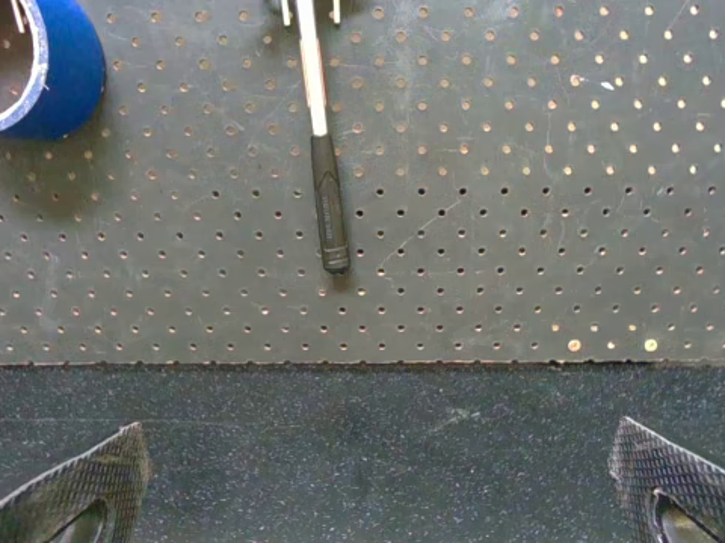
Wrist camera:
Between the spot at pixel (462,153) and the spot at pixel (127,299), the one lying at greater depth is the spot at pixel (127,299).
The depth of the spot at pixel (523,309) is 31.6 centimeters.
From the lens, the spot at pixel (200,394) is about 31.9 centimeters away.
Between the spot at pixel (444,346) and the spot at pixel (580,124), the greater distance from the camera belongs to the spot at pixel (444,346).
